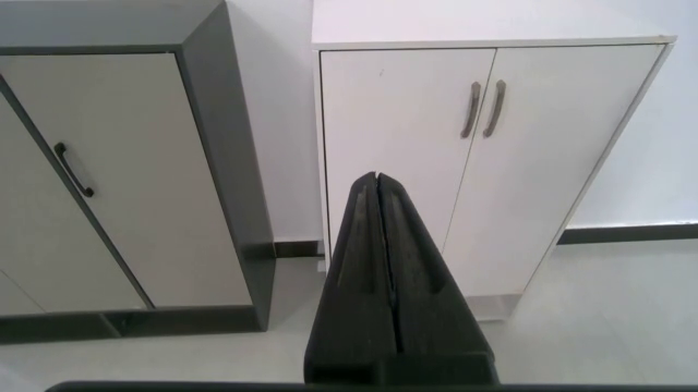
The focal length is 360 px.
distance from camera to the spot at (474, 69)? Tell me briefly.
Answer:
The camera is 556 mm from the spot at (474, 69).
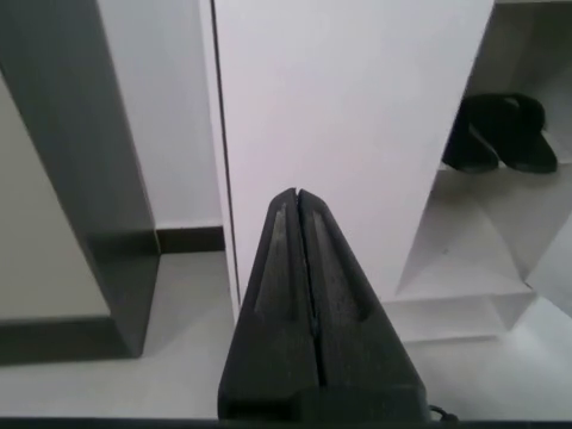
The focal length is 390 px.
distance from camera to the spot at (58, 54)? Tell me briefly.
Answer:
The camera is 475 mm from the spot at (58, 54).
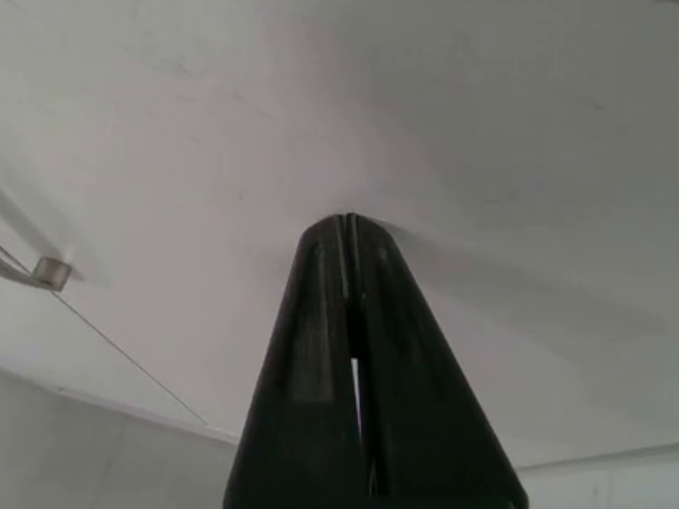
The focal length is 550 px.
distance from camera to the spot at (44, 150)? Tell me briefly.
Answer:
The camera is 159 mm from the spot at (44, 150).
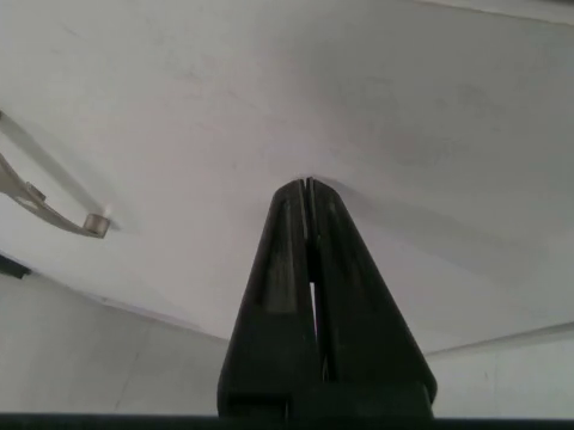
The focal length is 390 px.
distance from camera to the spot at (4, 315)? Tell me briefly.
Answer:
The camera is 931 mm from the spot at (4, 315).
